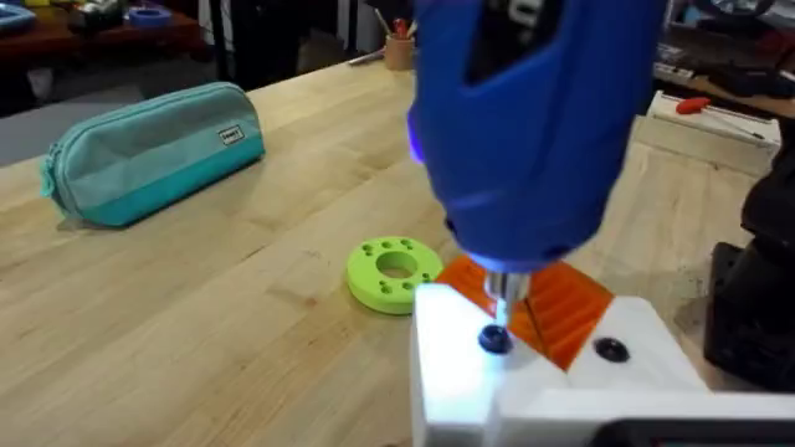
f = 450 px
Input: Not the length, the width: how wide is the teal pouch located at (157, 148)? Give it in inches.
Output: about 3.8 inches
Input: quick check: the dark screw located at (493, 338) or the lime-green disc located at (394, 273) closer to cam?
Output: the dark screw
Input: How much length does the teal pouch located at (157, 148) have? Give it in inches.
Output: about 8.5 inches
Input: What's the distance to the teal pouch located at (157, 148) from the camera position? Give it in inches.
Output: about 17.1 inches
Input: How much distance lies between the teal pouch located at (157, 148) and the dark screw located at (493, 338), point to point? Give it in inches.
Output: about 17.0 inches
